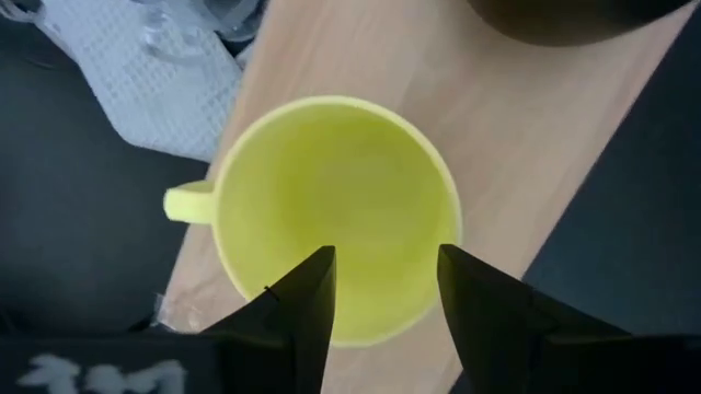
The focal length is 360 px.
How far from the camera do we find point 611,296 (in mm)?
234

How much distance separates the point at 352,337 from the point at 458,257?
0.057 m

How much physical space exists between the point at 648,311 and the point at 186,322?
31.5cm

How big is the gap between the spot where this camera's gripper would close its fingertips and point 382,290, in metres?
0.056

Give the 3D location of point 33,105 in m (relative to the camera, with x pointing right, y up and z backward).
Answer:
(-0.268, 0.078, -0.296)

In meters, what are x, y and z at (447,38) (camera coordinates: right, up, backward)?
(0.051, 0.085, -0.189)

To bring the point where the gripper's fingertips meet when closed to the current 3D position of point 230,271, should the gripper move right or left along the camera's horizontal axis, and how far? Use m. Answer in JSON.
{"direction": "left", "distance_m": 0.056}

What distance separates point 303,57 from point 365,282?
13.3cm

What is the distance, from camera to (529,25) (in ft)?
0.449

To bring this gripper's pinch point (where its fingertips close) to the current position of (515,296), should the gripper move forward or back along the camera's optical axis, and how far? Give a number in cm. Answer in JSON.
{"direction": "back", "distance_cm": 3.9}

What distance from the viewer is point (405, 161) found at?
0.188 metres

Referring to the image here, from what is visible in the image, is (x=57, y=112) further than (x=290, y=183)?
Yes

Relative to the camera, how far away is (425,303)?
0.127 meters

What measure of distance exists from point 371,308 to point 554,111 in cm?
14.0

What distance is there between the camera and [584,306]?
239mm

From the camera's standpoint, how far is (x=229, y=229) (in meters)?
0.137

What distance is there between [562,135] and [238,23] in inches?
8.73

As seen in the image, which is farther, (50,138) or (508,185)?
(50,138)

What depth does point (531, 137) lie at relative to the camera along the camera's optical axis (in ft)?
0.622

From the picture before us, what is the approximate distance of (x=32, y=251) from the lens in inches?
12.73

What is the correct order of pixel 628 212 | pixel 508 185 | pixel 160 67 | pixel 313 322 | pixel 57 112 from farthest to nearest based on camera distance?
1. pixel 57 112
2. pixel 160 67
3. pixel 628 212
4. pixel 508 185
5. pixel 313 322

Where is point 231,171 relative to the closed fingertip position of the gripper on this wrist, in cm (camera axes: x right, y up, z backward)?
(-5.4, 2.8, -2.0)

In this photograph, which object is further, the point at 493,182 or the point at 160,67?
the point at 160,67

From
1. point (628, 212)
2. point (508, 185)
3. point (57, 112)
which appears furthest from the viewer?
point (57, 112)

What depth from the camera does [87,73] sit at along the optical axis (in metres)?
0.267

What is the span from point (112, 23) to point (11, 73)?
0.119m

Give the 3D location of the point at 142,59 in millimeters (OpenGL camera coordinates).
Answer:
(-153, 101, -257)
